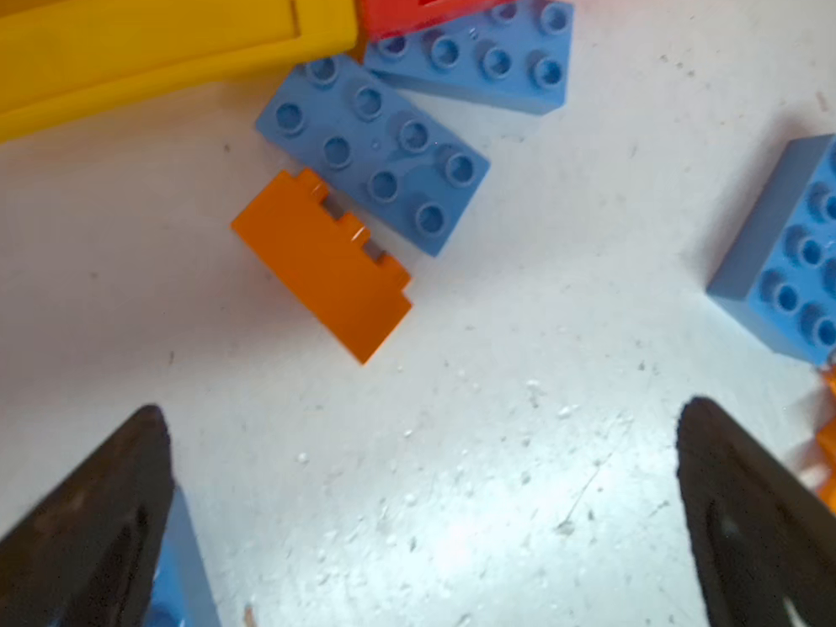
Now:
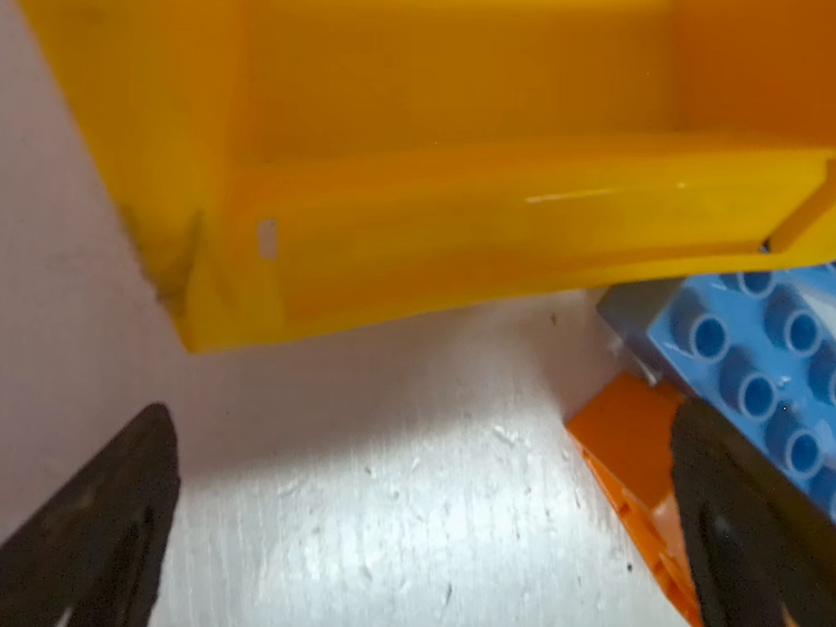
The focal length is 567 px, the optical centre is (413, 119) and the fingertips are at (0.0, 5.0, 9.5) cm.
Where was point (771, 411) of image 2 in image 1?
[348, 158]
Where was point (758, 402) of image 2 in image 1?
[344, 157]
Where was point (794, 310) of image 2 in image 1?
[360, 87]
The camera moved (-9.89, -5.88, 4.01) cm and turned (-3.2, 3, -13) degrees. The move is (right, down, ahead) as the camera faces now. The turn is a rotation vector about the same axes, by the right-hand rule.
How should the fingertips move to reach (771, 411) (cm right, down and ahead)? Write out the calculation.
Same point in image 1: (348, 158)
Lens distortion: small
With the camera's turn undone = (348, 158) rotated by (3.2, -3, 13) degrees = (314, 108)
Disparity in x = 314 − 771 = -457 px
Pixels from centre = 314 − 413 = -99 px
Depth = (focal length × move right − pixels from centre × move ahead) ÷ disparity = (567 × (-9.89) − (-99) × 4.01) ÷ (-457) = (-5607.63 − (-396.99)) ÷ (-457) = -5210.64 ÷ (-457) = 11.4 cm
Right of the camera ≈ 7.2 cm
Down from the camera ≈ 5.5 cm
Offset = (right, down, depth) − fingertips = (7.2, 5.5, 11.4) − (0.0, 5.0, 9.5) = (7.2, 0.5, 1.9) cm
If I closed now, would that point be between the fingertips? no
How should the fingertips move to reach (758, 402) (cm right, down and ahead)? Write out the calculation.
Same point in image 1: (344, 157)
Lens distortion: small
With the camera's turn undone = (344, 157) rotated by (3.2, -3, 13) degrees = (311, 106)
Disparity in x = 311 − 758 = -447 px
Pixels from centre = 311 − 413 = -102 px
Depth = (focal length × move right − pixels from centre × move ahead) ÷ disparity = (567 × (-9.89) − (-102) × 4.01) ÷ (-447) = (-5607.63 − (-409.02)) ÷ (-447) = -5198.61 ÷ (-447) = 11.6 cm
Right of the camera ≈ 7.1 cm
Down from the camera ≈ 5.5 cm
Offset = (right, down, depth) − fingertips = (7.1, 5.5, 11.6) − (0.0, 5.0, 9.5) = (7.1, 0.5, 2.1) cm
If I closed now, would that point be between the fingertips? no
